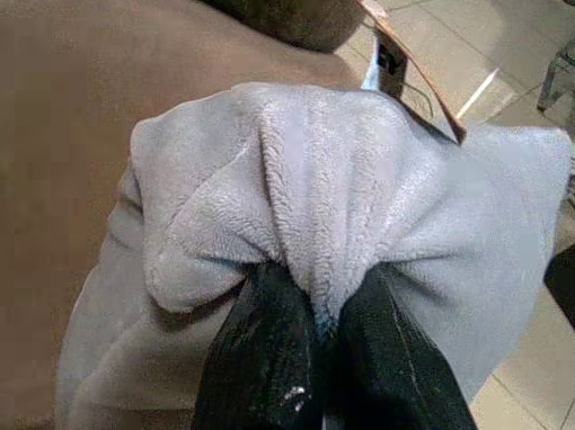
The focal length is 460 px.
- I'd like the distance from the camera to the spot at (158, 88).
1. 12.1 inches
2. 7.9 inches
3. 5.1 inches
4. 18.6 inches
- 4
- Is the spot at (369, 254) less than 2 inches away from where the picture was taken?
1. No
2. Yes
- 1
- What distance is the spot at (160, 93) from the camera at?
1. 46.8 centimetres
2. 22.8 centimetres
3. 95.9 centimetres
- 1
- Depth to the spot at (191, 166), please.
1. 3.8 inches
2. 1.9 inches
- 1
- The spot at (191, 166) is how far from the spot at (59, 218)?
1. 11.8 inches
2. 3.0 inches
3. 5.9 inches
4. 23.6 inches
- 1
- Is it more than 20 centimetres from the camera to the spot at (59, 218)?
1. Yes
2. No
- 1
